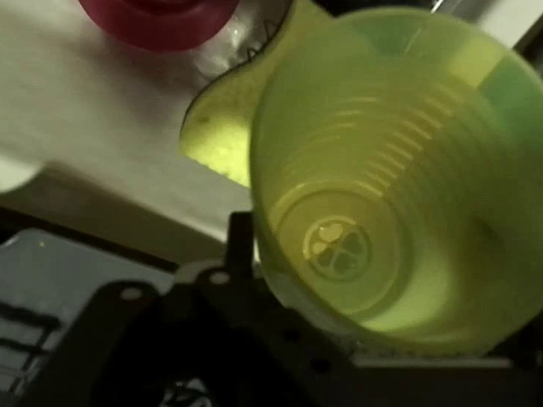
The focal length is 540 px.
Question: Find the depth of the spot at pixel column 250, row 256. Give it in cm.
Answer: 13.5 centimeters.

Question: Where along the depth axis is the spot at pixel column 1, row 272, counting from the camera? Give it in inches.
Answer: 10.7 inches.

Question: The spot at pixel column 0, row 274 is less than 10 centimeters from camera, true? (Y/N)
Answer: N.

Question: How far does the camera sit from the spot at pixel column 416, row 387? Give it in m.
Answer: 0.092 meters.

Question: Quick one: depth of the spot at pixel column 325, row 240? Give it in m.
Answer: 0.189 meters.

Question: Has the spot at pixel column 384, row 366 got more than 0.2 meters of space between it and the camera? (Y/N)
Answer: N.

